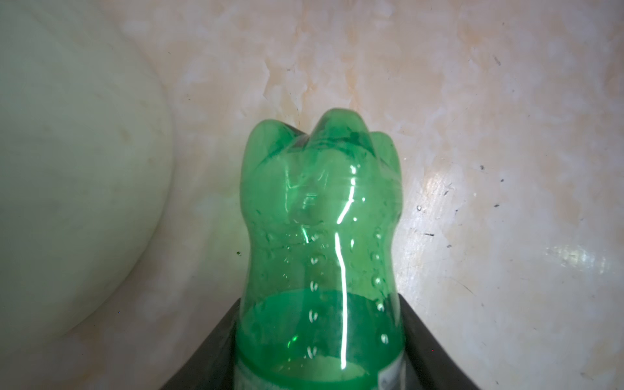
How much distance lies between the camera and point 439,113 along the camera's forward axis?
0.519 ft

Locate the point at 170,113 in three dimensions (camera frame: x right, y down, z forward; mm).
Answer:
(-98, -45, 148)

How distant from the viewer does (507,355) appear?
13.6cm

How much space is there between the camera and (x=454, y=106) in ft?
0.52

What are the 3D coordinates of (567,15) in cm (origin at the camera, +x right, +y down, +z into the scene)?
(20.5, -12.9, 17.7)

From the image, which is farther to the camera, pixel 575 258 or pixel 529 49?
pixel 529 49

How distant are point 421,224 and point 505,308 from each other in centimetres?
7.2

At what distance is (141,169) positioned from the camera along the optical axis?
0.11 metres

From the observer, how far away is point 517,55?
0.554ft

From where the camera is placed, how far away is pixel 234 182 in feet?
0.47

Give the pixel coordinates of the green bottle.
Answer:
(321, 219)

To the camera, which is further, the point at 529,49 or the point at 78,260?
the point at 529,49

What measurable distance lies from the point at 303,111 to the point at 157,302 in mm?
144

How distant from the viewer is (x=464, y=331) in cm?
13.7

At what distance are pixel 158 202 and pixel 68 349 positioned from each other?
90 mm

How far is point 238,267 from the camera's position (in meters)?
0.14

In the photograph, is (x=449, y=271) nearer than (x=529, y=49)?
Yes

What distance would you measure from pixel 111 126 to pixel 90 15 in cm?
4.5
